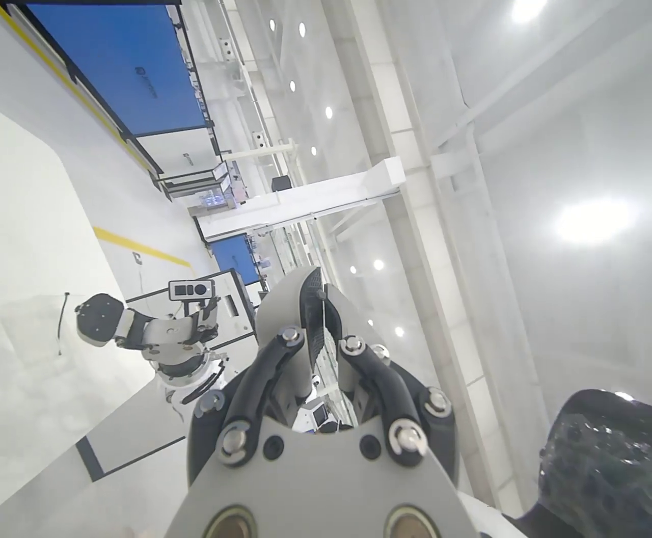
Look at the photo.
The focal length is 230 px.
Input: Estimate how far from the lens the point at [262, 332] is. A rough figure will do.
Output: Around 0.10 m.
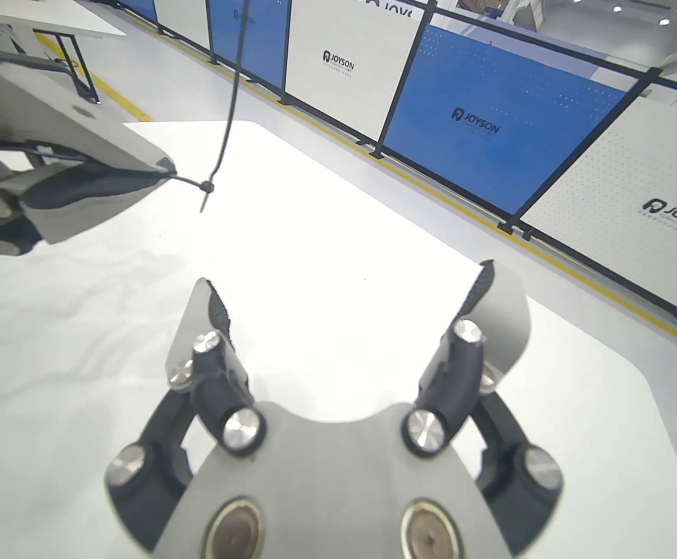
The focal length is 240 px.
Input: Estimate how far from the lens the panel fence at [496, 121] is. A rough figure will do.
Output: Around 1.74 m.
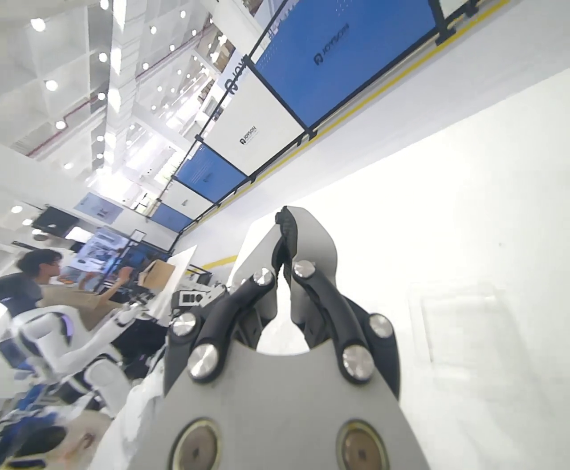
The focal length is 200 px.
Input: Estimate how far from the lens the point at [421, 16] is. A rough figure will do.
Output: Around 1.65 m.
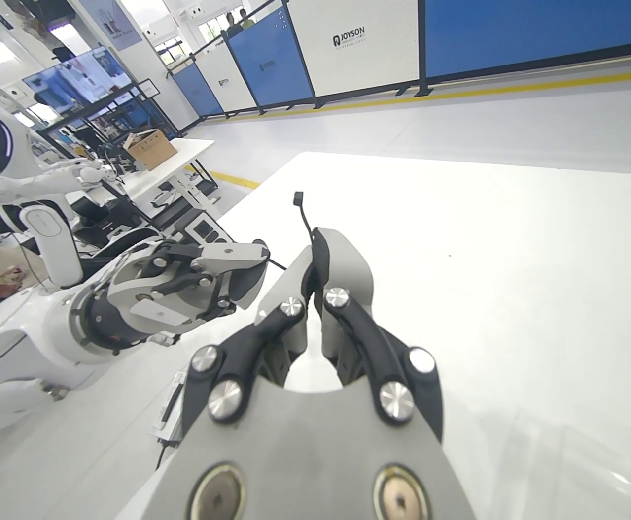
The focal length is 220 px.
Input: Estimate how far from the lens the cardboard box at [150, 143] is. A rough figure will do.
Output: Around 1.36 m.
